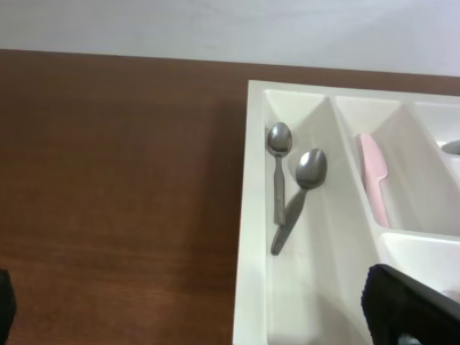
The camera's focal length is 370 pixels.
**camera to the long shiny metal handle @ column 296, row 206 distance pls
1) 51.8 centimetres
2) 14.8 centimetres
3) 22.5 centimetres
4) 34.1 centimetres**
4

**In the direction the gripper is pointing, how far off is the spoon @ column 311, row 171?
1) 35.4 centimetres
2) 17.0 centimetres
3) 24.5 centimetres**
3

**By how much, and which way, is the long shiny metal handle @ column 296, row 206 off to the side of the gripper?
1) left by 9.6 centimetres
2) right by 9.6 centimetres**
2

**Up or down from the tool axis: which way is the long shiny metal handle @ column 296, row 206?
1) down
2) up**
1

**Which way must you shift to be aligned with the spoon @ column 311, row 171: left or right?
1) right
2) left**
1

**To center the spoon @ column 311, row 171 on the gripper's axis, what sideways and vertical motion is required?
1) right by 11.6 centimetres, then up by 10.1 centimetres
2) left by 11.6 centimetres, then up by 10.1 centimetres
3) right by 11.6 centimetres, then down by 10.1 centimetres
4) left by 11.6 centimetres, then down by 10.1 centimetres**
3

